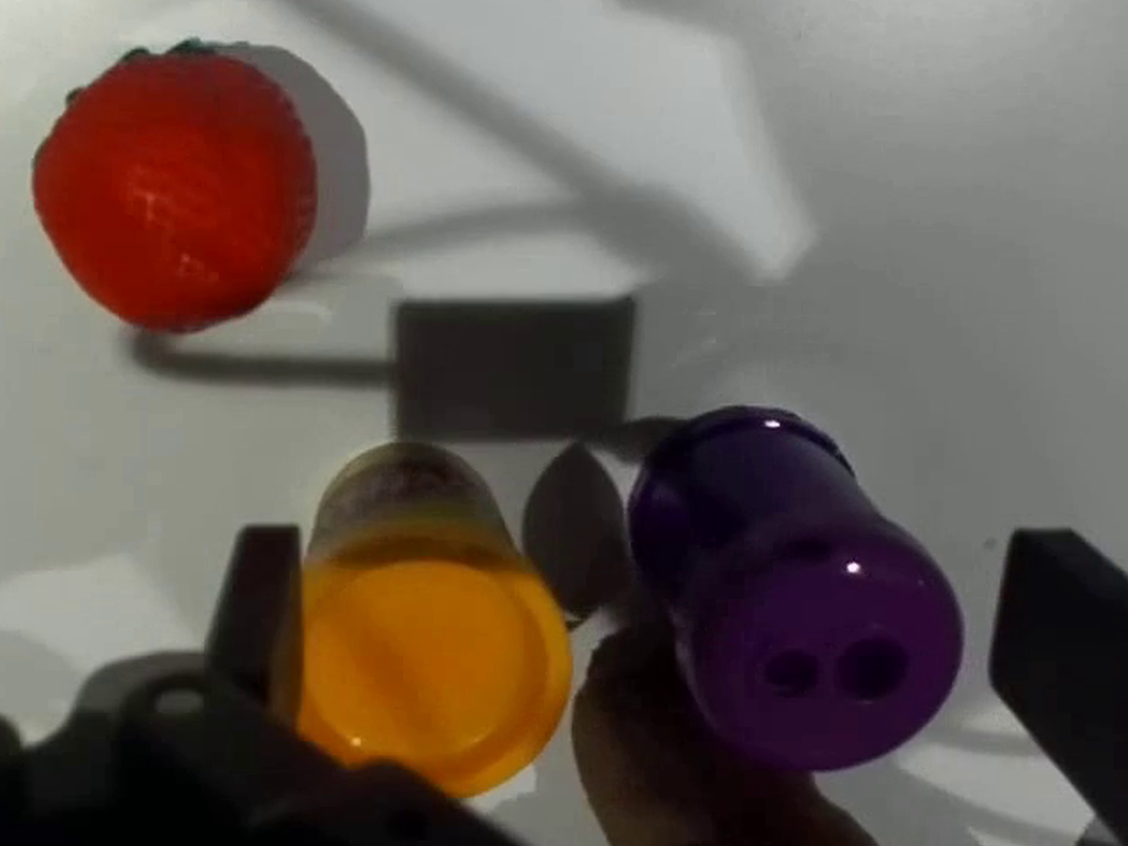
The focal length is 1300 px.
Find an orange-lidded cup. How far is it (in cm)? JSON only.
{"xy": [430, 662], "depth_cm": 21.1}
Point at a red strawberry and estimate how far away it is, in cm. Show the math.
Pixel: (178, 191)
Opposite edges: (68, 272), (294, 106)
Span in the image = √((294 − 68)² + (272 − 106)²) = 280 px
Actual span ≈ 4.6 cm
Distance = focal length × actual span / span in the image = 1300 × 4.6 / 280 = 21.4 cm
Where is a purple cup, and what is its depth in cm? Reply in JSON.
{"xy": [810, 619], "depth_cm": 21.1}
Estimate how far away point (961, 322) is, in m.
0.254
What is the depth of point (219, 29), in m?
0.231
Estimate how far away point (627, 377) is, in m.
0.257
